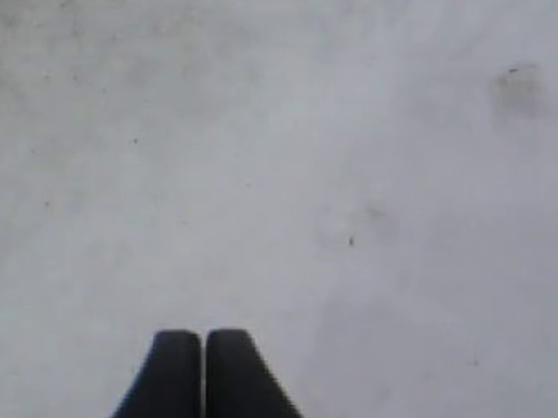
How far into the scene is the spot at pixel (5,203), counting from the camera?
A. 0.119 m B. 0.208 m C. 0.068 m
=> B
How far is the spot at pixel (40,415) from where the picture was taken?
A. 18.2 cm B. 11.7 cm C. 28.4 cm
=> A
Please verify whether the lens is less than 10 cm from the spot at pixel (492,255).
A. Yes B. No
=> B
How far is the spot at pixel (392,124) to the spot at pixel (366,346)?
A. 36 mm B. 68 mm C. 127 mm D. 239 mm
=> B
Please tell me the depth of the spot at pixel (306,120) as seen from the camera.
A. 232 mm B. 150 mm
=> A
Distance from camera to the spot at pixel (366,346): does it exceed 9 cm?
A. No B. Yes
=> B
